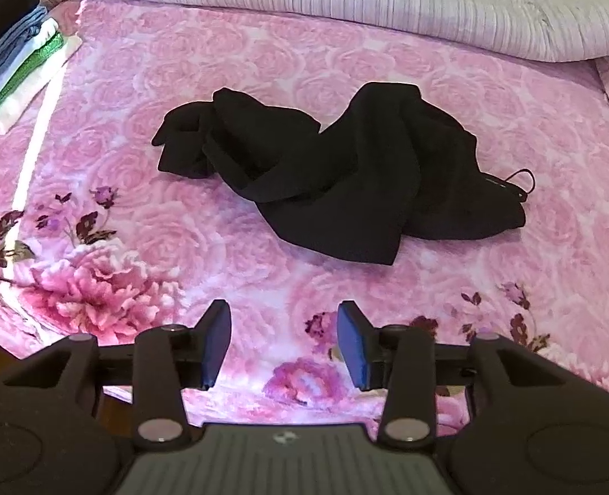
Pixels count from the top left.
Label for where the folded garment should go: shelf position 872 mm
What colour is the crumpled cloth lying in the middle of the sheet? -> The crumpled cloth is black.
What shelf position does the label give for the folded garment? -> The label gives a shelf position of 872 mm.
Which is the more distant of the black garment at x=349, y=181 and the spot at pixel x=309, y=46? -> The spot at pixel x=309, y=46
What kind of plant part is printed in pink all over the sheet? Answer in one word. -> Flowers
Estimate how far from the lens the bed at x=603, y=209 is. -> 0.639 m
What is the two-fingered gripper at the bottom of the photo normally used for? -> Grasping and picking up objects
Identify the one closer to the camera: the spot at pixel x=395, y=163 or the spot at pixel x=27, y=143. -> The spot at pixel x=395, y=163
